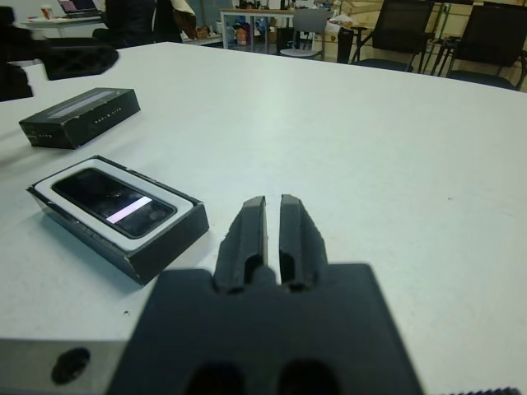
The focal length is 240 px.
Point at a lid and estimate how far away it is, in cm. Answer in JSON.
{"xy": [79, 118], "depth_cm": 23.2}
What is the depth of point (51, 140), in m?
0.230
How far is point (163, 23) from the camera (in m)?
1.973
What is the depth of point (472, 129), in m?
0.272
